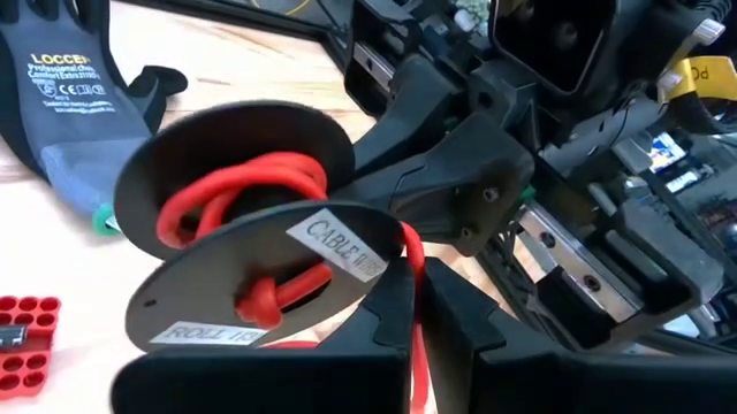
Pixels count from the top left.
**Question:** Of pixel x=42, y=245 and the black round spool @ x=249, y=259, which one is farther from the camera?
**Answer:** pixel x=42, y=245

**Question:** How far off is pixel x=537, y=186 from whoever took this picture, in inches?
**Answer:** 5.4

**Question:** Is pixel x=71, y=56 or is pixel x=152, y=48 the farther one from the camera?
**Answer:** pixel x=152, y=48

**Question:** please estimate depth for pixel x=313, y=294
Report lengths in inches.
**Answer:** 4.4

